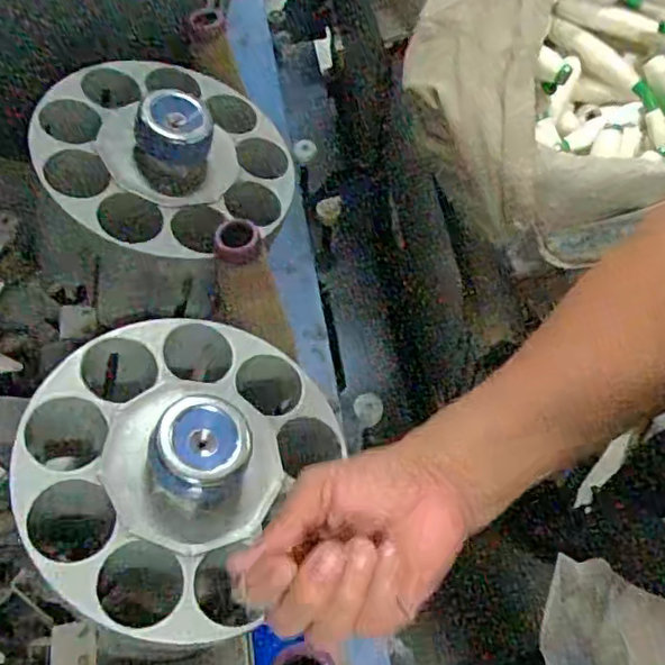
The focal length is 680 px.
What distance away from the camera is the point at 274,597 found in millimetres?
295

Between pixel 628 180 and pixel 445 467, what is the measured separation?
0.511 m

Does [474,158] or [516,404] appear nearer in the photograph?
[516,404]

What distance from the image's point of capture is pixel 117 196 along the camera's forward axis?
0.599 meters

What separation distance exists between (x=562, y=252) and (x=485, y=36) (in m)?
0.283

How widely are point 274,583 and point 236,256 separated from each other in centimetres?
32.4

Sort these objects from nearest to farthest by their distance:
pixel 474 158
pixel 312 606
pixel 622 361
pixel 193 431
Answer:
pixel 312 606 < pixel 622 361 < pixel 193 431 < pixel 474 158

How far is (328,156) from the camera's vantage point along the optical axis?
1.394 meters

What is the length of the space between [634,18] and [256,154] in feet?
1.917

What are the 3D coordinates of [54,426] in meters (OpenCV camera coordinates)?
(-0.247, 0.083, 0.601)

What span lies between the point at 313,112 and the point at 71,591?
1108mm

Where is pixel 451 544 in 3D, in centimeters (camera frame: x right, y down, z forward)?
(5.9, 10.5, 33.6)

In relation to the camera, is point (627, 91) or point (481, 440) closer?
point (481, 440)

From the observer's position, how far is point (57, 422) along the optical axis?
60.1 cm

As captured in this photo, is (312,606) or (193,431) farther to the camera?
(193,431)

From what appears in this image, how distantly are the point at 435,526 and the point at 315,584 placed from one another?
0.072m

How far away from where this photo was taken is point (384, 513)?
0.330 metres

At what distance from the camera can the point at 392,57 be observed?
1134mm

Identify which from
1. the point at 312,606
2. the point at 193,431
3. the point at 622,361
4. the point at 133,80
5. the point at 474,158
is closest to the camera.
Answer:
the point at 312,606

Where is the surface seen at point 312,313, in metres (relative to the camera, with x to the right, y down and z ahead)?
(-0.032, -0.031, 1.119)

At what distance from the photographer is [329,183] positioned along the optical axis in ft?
4.481

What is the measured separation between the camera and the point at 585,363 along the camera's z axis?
34.4 cm

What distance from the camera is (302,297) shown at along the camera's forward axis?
1.102 metres
